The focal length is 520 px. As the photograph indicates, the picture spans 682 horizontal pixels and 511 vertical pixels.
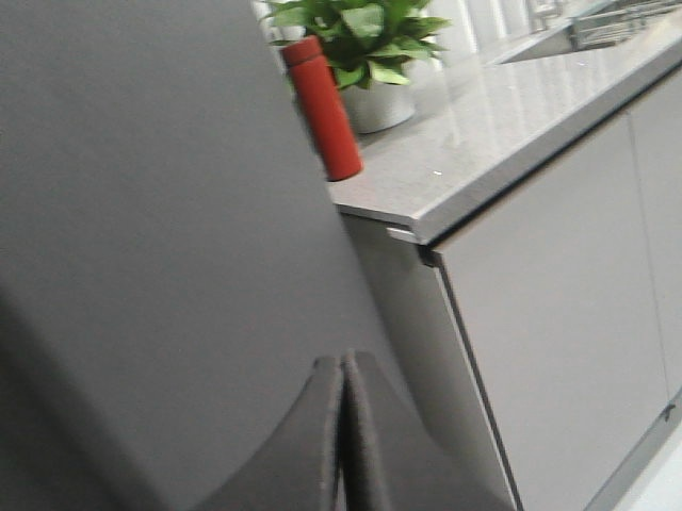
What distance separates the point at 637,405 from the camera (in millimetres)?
1130

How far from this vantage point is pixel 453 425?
3.131 ft

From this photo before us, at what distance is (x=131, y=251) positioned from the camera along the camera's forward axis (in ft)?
1.32

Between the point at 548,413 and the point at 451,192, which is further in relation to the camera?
the point at 548,413

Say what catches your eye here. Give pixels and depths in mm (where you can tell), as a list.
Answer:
- red bottle (326,108): 860 mm
- potted plant (369,43): 960 mm
- grey countertop (513,116)

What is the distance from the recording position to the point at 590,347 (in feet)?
3.21

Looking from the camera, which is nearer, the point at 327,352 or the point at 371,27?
the point at 327,352

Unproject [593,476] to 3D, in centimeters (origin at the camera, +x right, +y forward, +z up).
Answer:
(50.9, 108.2, -47.7)

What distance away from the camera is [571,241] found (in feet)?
2.90

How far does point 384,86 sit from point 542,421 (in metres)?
0.71

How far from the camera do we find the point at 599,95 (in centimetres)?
84.2

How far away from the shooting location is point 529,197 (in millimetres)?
797

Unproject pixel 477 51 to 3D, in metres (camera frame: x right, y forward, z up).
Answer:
(0.398, 1.576, 0.580)

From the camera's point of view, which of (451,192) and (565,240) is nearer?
(451,192)

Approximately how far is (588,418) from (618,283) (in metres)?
0.27

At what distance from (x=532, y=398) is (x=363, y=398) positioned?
90.8cm

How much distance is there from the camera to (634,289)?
1031mm

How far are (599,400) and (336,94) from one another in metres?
0.78
